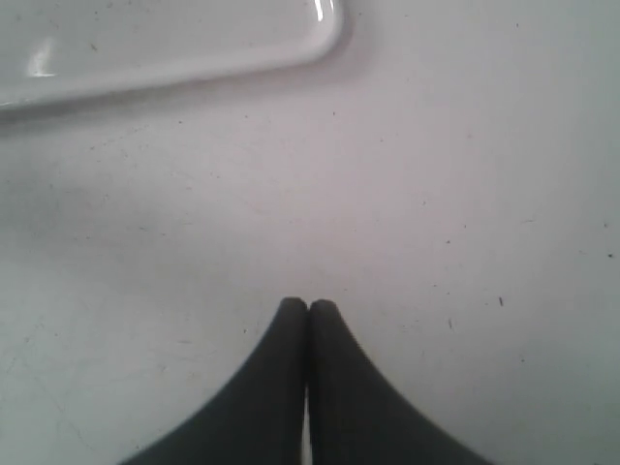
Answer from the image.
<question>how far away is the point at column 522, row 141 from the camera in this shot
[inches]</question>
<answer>12.1 in</answer>
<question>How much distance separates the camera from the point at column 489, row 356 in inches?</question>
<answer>11.5 in</answer>
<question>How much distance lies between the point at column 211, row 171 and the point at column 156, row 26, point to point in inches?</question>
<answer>3.9 in</answer>
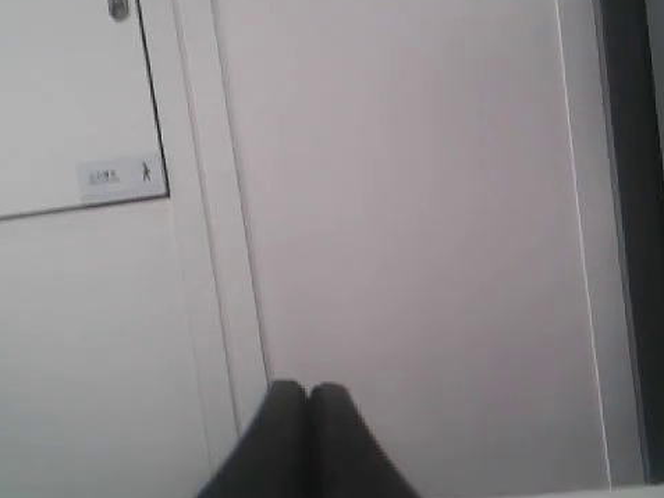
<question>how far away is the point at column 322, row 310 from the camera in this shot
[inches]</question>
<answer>46.1 in</answer>
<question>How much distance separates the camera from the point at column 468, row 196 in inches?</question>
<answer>44.4 in</answer>
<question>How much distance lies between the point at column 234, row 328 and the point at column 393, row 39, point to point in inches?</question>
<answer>21.8 in</answer>
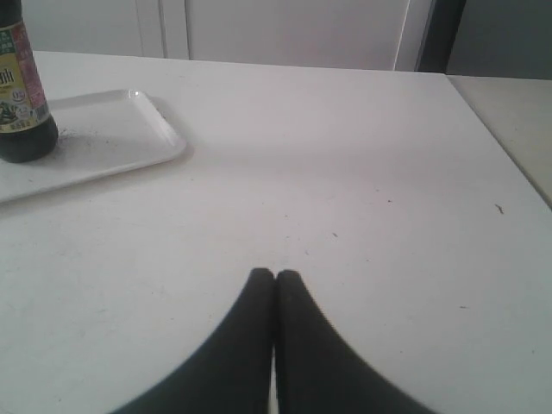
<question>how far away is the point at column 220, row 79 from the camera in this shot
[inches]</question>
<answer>25.5 in</answer>
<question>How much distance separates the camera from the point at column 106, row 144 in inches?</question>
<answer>18.8 in</answer>
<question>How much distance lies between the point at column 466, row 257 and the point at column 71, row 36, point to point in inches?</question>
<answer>43.9 in</answer>
